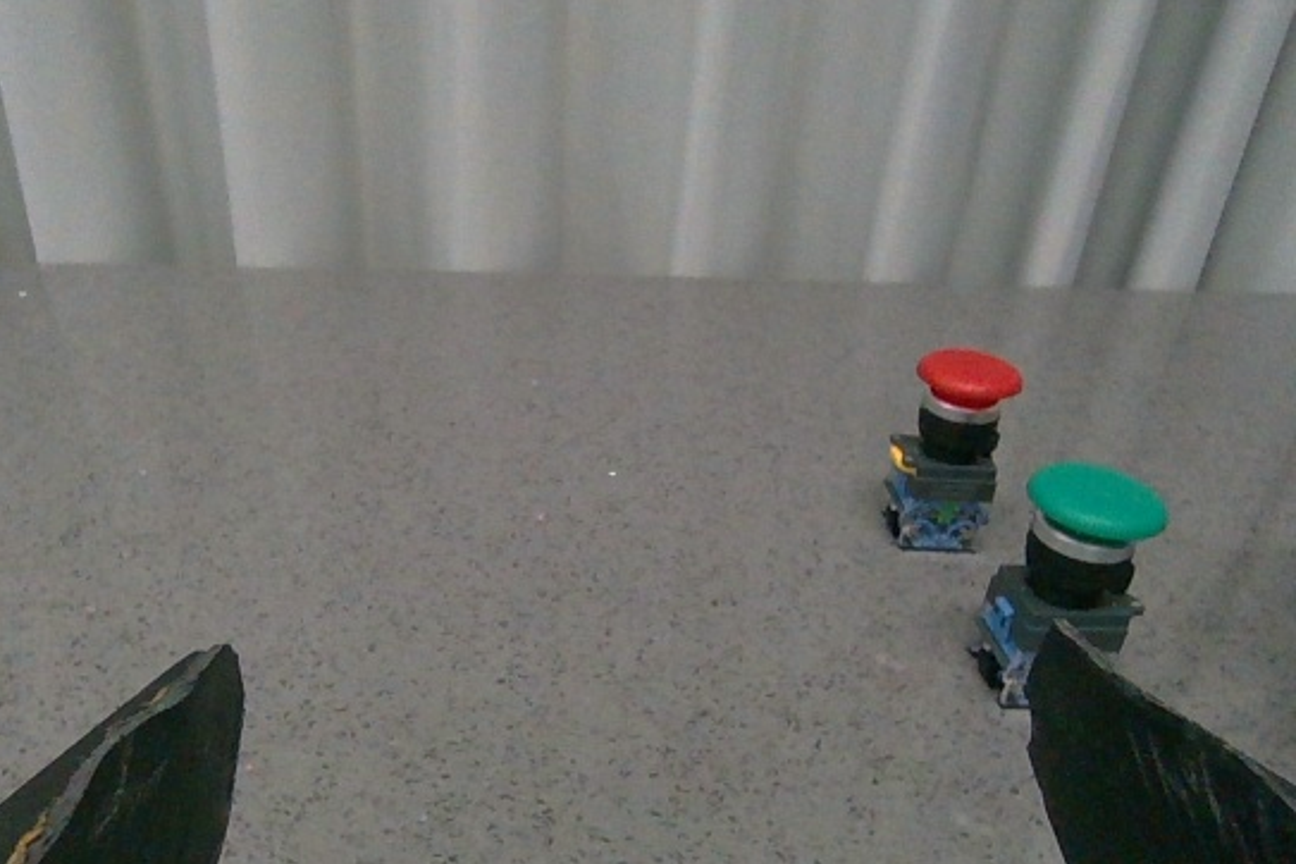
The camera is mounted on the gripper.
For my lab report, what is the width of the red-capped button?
about 36 millimeters
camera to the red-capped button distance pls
about 354 millimeters
